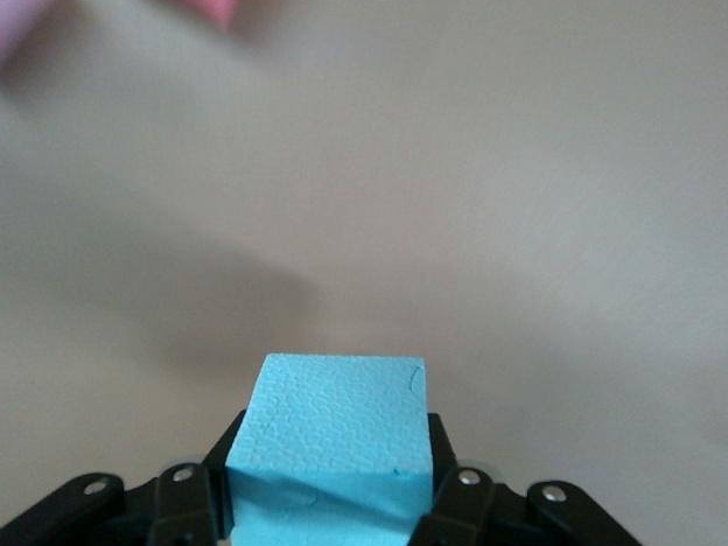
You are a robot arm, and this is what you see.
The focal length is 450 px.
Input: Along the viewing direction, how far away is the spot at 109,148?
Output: The spot at 109,148 sits about 23.0 centimeters away.
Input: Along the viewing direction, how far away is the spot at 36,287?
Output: The spot at 36,287 sits about 24.4 centimeters away.
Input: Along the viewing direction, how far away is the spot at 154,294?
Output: The spot at 154,294 sits about 24.9 centimeters away.
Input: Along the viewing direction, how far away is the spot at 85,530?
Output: The spot at 85,530 sits about 9.6 centimeters away.
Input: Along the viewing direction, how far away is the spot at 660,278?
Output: The spot at 660,278 sits about 26.5 centimeters away.
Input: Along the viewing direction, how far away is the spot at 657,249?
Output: The spot at 657,249 sits about 26.1 centimeters away.
